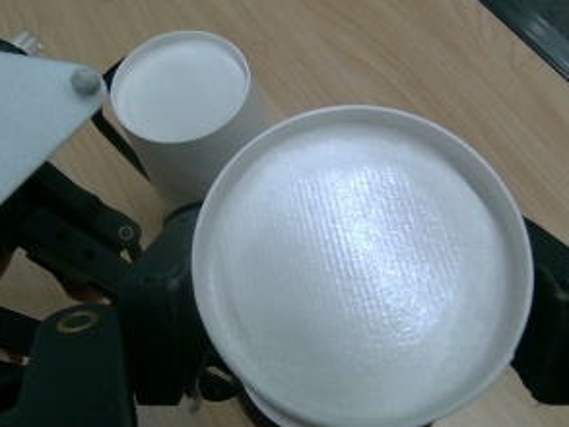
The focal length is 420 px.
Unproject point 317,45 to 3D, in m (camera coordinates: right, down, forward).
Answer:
(0.029, -0.145, 0.362)

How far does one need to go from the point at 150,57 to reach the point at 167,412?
0.664 ft

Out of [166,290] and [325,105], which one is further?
[325,105]

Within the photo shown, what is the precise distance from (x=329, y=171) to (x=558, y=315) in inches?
1.84

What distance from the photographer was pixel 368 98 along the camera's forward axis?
0.337 metres

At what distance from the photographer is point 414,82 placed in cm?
34.0

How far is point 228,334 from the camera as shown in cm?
7.3

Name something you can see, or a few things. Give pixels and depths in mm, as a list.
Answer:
- top cup [358,262]: 75 mm

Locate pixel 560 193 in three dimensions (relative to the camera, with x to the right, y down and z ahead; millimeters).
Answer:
(201, -15, 293)

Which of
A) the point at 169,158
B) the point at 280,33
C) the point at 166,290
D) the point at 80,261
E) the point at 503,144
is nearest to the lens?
the point at 166,290

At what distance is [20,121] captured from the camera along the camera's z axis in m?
0.085

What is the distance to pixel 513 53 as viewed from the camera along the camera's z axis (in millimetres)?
344

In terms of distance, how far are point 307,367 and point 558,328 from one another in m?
0.043

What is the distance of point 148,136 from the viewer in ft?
0.521

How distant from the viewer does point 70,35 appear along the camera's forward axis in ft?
1.269

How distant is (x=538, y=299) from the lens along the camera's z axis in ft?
0.235

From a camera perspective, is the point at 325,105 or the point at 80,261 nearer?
the point at 80,261

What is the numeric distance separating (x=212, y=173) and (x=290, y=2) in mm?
276
